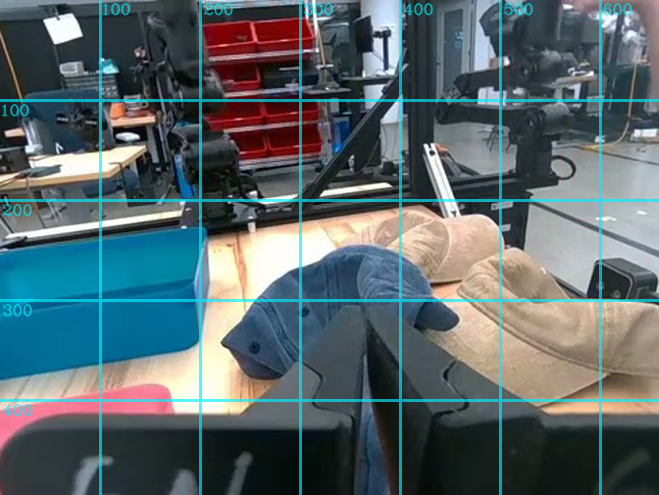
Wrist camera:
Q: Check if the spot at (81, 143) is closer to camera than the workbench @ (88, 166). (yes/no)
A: no
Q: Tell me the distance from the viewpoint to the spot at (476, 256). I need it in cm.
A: 53
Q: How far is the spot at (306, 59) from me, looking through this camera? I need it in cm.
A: 480
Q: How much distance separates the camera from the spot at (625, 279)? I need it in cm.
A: 40
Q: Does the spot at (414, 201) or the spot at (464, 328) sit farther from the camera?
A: spot at (414, 201)
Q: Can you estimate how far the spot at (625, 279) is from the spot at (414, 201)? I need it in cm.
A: 46
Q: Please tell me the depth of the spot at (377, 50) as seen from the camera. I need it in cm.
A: 472
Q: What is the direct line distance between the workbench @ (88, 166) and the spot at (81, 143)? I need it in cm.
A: 67
